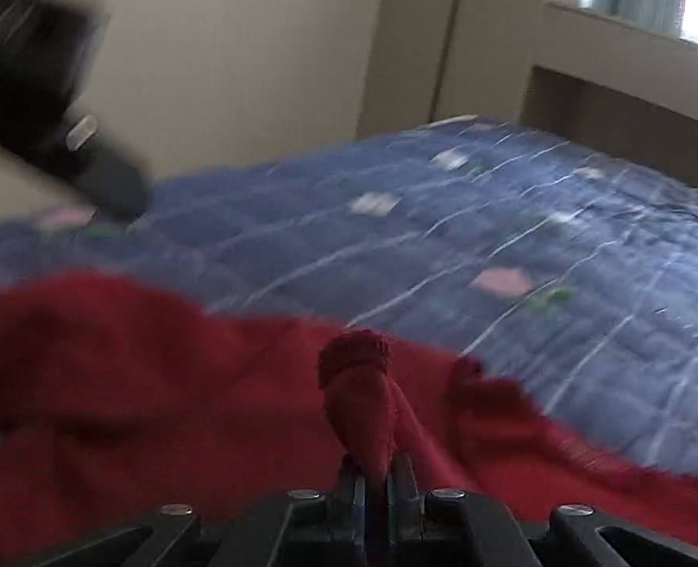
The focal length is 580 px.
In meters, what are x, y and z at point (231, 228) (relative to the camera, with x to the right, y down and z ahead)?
(-0.094, -0.044, 0.465)

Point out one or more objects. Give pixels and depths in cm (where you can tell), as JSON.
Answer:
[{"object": "garment", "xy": [212, 415], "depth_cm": 26.2}, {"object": "red cloth", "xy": [361, 392]}, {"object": "quilt", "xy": [683, 290], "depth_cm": 52.9}]

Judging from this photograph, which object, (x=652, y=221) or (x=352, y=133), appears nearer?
(x=652, y=221)

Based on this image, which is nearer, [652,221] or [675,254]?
[675,254]

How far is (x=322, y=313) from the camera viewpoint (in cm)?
37.2

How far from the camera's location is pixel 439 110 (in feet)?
5.796

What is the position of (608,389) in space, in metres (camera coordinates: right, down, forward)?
(0.168, 0.067, 0.351)

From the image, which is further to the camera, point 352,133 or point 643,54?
point 352,133

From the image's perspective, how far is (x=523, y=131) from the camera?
1.053m

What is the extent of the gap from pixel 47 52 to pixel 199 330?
0.753 ft

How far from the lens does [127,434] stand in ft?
0.804

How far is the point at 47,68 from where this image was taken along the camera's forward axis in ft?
0.327

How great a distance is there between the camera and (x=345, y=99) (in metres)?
1.860

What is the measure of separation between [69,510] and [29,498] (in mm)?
19

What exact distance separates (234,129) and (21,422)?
1396 millimetres

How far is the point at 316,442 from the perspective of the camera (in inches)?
10.05

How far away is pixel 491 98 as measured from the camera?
5.417 ft

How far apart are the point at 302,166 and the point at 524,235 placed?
0.247 metres
